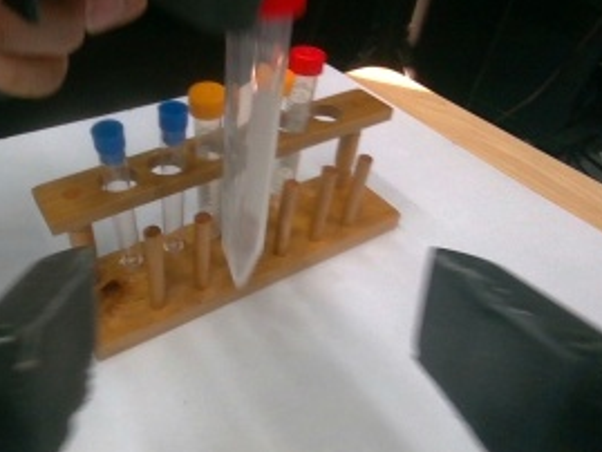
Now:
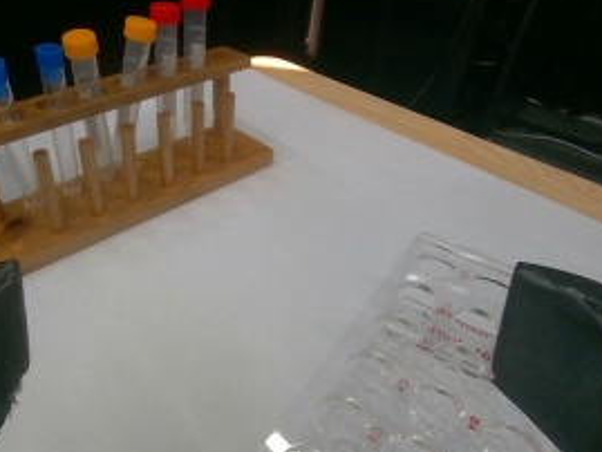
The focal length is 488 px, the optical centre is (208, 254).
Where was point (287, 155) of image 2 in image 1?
[414, 216]
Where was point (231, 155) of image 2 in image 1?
[354, 218]
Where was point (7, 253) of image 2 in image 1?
[104, 329]
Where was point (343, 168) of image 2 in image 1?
[480, 243]
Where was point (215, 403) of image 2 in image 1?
out of view
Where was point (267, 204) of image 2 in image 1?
[391, 285]
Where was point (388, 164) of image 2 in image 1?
[535, 242]
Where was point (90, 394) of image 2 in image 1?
out of view
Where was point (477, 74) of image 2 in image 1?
out of view
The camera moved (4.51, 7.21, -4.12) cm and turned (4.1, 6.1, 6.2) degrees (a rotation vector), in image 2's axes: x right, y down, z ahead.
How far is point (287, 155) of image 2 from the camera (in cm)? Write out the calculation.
Same point in image 1: (414, 216)
Lens distortion: small
With the camera's turn undone = (414, 216) rotated by (-4.1, -6.1, -6.2) degrees = (351, 233)
Disparity in y = 233 - 155 = 78 px
Pixels from centre = 233 - 254 = -21 px
Depth = (focal length · move down - pixels from centre · move ahead) / disparity = (488 · 7.21 - (-21) · (-4.12)) / 78 = (3518.48 - 86.52) / 78 = 3431.96 / 78 = 44.0 cm
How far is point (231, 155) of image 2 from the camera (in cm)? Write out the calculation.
Same point in image 1: (354, 218)
Lens distortion: small
With the camera's turn undone = (354, 218) rotated by (-4.1, -6.1, -6.2) degrees = (296, 241)
Disparity in y = 241 - 155 = 86 px
Pixels from centre = 241 - 254 = -13 px
Depth = (focal length · move down - pixels from centre · move ahead) / disparity = (488 · 7.21 - (-13) · (-4.12)) / 86 = (3518.48 - 53.56) / 86 = 3464.92 / 86 = 40.3 cm
